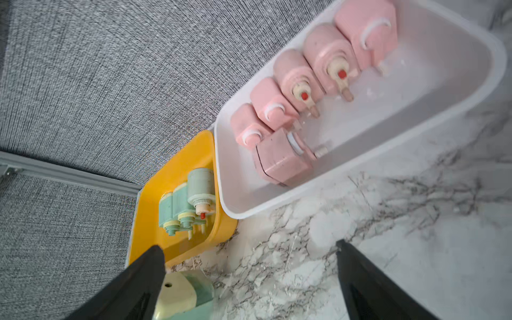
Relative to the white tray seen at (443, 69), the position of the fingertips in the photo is lower.
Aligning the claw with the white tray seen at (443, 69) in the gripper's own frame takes 244 mm to the right and 78 mm up.
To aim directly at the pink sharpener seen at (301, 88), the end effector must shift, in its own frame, up.
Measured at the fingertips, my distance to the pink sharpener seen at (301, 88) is 245 mm.
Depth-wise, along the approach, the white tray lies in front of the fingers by 187 mm.
